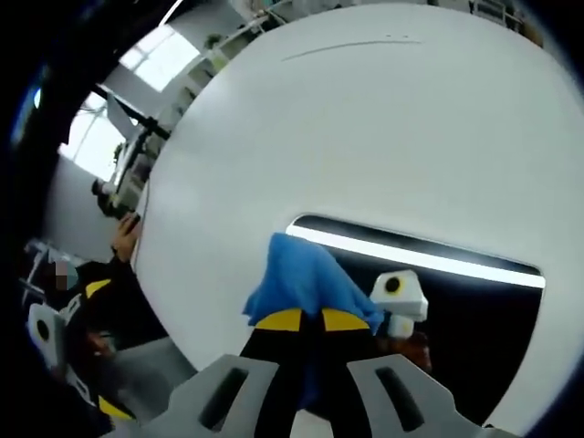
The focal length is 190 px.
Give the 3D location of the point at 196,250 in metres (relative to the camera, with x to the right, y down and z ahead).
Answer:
(-0.139, 0.035, 0.224)

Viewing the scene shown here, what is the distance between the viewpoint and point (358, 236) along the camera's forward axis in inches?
5.31

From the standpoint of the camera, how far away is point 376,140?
15.8cm

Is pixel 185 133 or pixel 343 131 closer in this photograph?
pixel 343 131

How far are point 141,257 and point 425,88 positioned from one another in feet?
1.968

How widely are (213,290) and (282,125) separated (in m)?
0.217

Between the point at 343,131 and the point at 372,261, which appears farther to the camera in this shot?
the point at 343,131

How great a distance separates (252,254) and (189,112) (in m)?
0.649

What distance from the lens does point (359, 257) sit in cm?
13.0

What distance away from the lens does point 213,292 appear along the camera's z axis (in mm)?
188

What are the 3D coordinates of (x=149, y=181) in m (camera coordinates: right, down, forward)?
(-0.509, -0.140, 0.478)

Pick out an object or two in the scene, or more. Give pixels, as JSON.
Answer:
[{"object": "mirror", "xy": [466, 311]}]

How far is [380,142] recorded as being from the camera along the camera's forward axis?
15.6 cm

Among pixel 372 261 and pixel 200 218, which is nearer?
pixel 372 261

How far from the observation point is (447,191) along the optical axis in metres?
0.117

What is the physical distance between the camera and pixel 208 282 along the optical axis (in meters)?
0.197

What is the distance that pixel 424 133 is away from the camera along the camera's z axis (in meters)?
0.137

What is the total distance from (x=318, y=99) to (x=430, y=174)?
169mm
